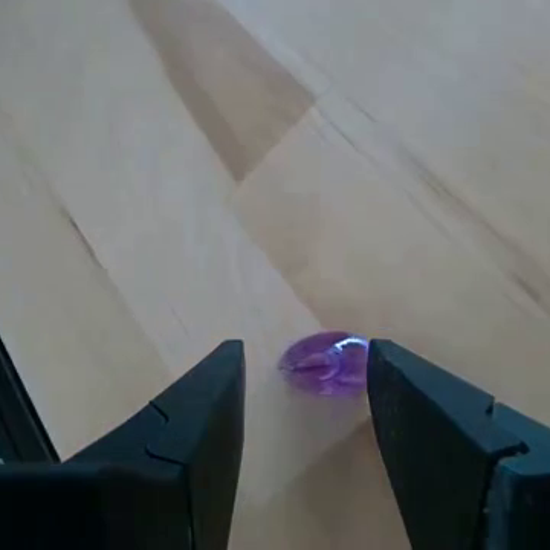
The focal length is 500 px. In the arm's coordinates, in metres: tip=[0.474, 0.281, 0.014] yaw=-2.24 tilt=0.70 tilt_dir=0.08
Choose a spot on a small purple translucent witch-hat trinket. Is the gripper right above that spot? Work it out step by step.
Small purple translucent witch-hat trinket: at (323, 364)
Spot straight below the gripper: (333, 358)
Offset right in the image: about -0.003 m
Offset up in the image: about -0.001 m
Image right, in the arm's axes = (cos(yaw), sin(yaw)) = (cos(-2.24), sin(-2.24)) = (-0.620, -0.784)
Image up, in the arm's axes = (-sin(yaw), cos(yaw)) = (0.784, -0.620)
Move = offset right * image right + offset up * image up = -0.003 * (-0.620, -0.784) + (-0.001) * (0.784, -0.620) = (0.001, 0.003) m
Goal = tip + move = (0.474, 0.281) + (0.001, 0.003) = (0.475, 0.284) m
Length of the move = sqrt(0.001^2 + 0.003^2) = 0.003 m
Lined up (within 0.02 m)? 0.003 < 0.02, so yes
